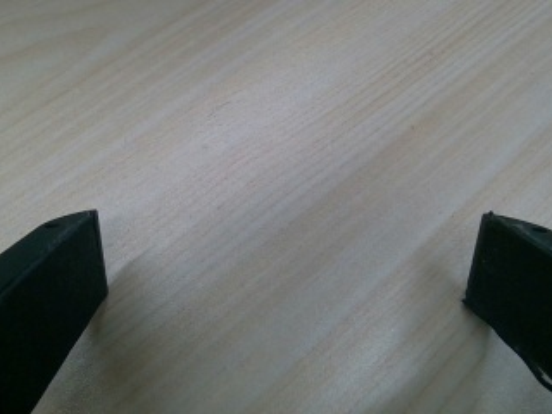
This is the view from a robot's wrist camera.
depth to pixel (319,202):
11.2 cm
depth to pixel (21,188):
10.8 cm
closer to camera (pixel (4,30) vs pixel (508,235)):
Pixel (508,235)
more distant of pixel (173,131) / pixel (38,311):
Pixel (173,131)
